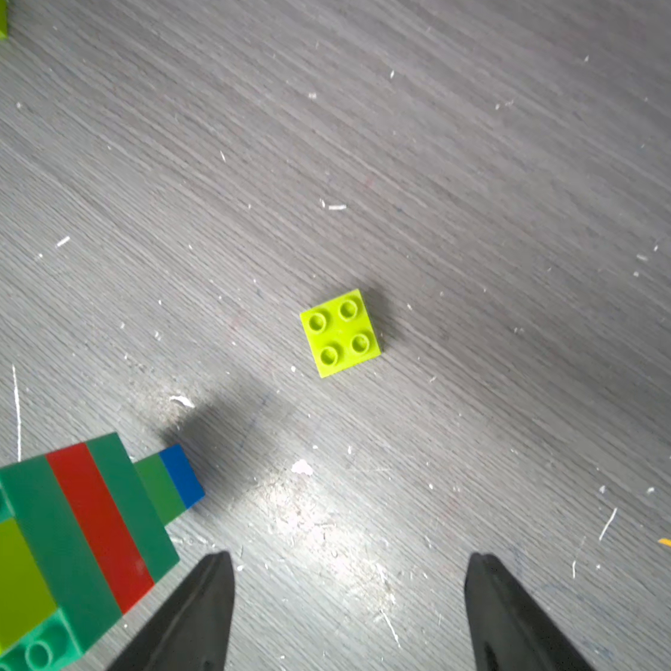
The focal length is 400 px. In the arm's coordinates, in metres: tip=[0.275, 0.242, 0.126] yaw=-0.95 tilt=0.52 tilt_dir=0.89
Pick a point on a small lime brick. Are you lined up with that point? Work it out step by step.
Small lime brick: pixel (342, 332)
Where the gripper would land: (395, 457)
Error right in the picture ≈ -0.024 m
Error up in the picture ≈ 0.059 m
Picture right, in the arm's axes = (cos(yaw), sin(yaw)) = (cos(-0.95), sin(-0.95)) = (0.582, -0.813)
Picture up, in the arm's axes = (-sin(yaw), cos(yaw)) = (0.813, 0.582)
Move = error right * picture right + error up * picture up = -0.024 * (0.582, -0.813) + 0.059 * (0.813, 0.582) = (0.034, 0.054) m
Target = tip + move = (0.275, 0.242) + (0.034, 0.054) = (0.309, 0.296) m
Distance to move = sqrt(0.034^2 + 0.054^2) = 0.064 m
Lined up (within 0.02 m)? 0.064 >= 0.02, so no
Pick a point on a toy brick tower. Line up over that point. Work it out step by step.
Toy brick tower: pixel (52, 553)
Where the gripper would land: (395, 457)
Error right in the picture ≈ -0.107 m
Error up in the picture ≈ -0.013 m
Picture right, in the arm's axes = (cos(yaw), sin(yaw)) = (cos(-0.95), sin(-0.95)) = (0.582, -0.813)
Picture up, in the arm's axes = (-sin(yaw), cos(yaw)) = (0.813, 0.582)
Move = error right * picture right + error up * picture up = -0.107 * (0.582, -0.813) + (-0.013) * (0.813, 0.582) = (-0.073, 0.079) m
Target = tip + move = (0.275, 0.242) + (-0.073, 0.079) = (0.202, 0.321) m
Distance to move = sqrt((-0.073)^2 + 0.079^2) = 0.108 m
Lined up before moving (within 0.02 m)? 0.108 >= 0.02, so no
